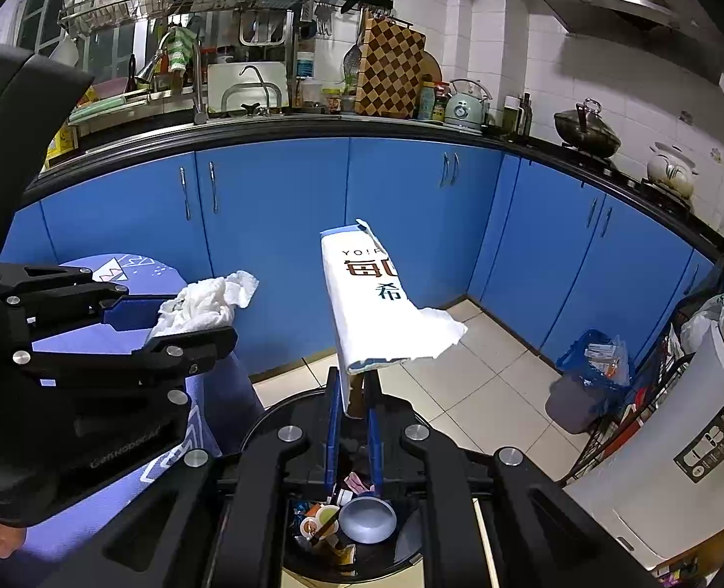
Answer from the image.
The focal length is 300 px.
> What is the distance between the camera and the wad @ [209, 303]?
138mm.
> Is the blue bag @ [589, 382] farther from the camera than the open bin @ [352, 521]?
Yes.
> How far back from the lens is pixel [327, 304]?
957mm.
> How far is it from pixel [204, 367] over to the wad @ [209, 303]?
35mm.
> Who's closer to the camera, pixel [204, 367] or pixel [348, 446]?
Pixel [204, 367].
